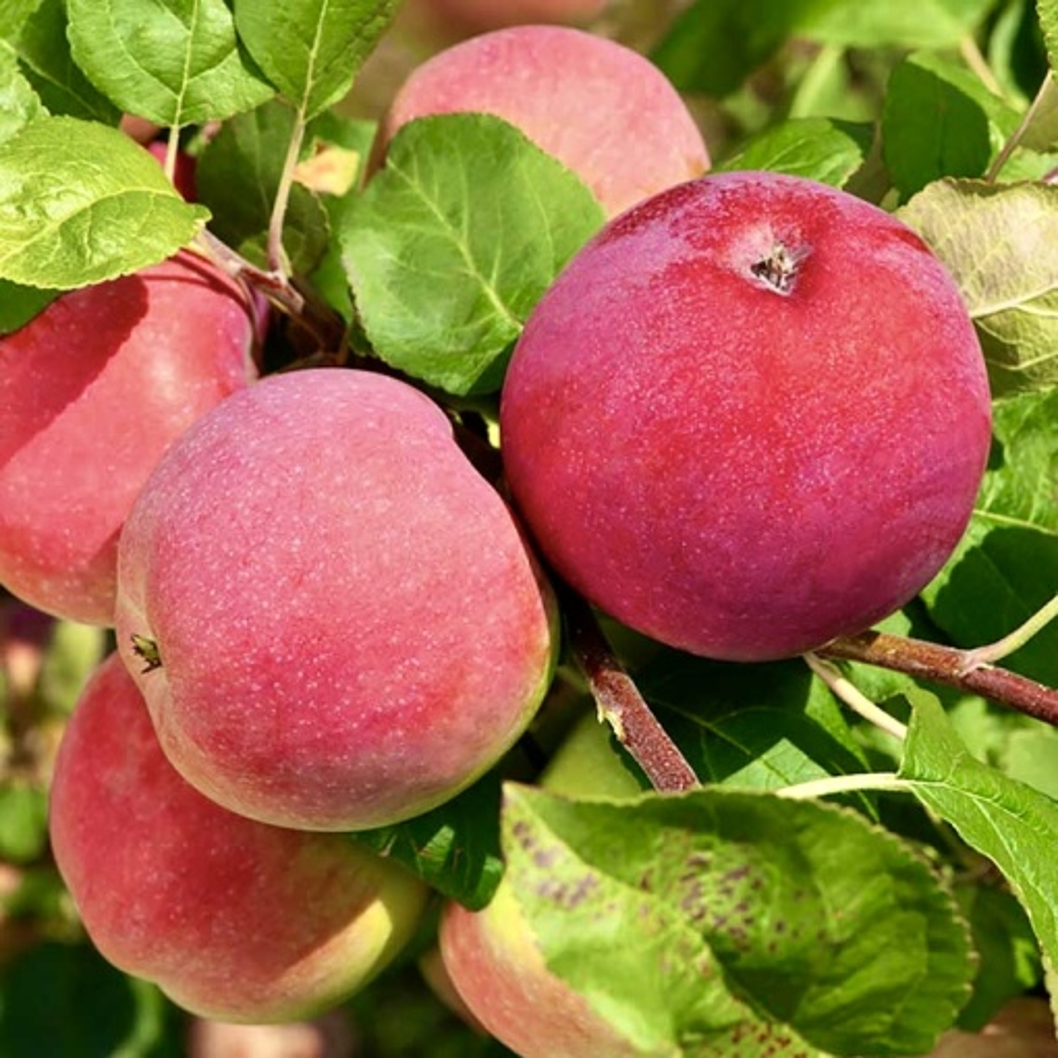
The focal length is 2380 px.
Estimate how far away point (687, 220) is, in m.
0.383
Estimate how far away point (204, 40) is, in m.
0.423
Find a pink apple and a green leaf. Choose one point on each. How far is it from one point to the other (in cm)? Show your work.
Pink apple: at (749, 418), depth ≈ 36.3 cm
Green leaf: at (461, 245), depth ≈ 43.5 cm
Offset in the image plane ≈ 5.8 cm
Depth offset = 43.5 − 36.3 = 7.2 cm
Straight-line distance = √(offset in the image plane² + depth offset²) = √(5.8² + 7.2²) = 9.2 cm
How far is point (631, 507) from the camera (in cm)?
37.3
